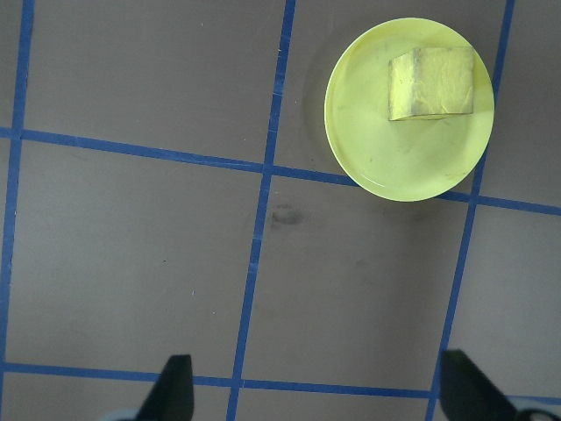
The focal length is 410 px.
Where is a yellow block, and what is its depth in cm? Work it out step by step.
Pixel: (430, 82)
Opposite edges: (388, 83), (472, 78)
Size in the image = sqrt((472 - 388)^2 + (83 - 78)^2) = 84 px
Real size: about 8.0 cm
Distance = focal length * real size / size in the image = 410 * 8.0 / 84 = 39.0 cm
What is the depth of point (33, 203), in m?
0.396
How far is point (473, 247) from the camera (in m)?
0.467
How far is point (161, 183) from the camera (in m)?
0.410
